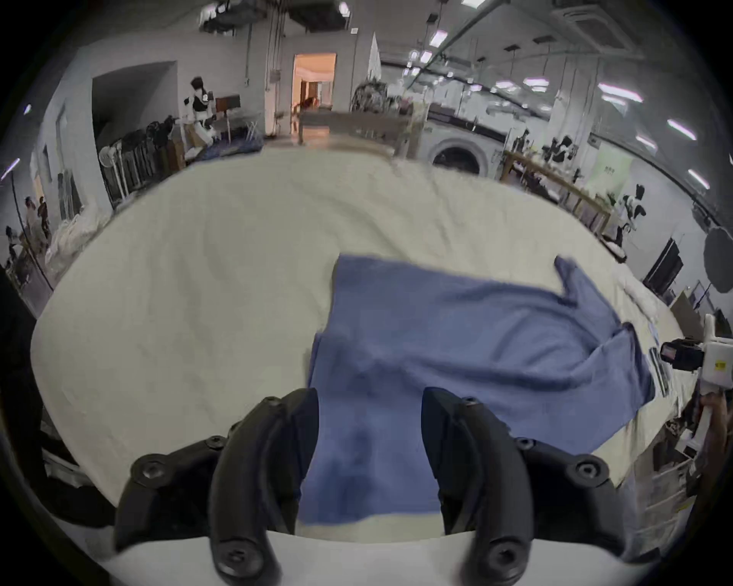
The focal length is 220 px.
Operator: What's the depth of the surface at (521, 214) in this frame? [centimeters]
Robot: About 56.8 cm.
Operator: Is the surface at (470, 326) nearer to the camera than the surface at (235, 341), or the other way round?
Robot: The surface at (235, 341).
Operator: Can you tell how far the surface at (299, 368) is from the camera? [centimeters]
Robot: About 18.9 cm.
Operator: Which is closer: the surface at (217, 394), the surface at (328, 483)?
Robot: The surface at (328, 483).
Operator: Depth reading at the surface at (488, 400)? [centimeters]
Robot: About 18.9 cm.
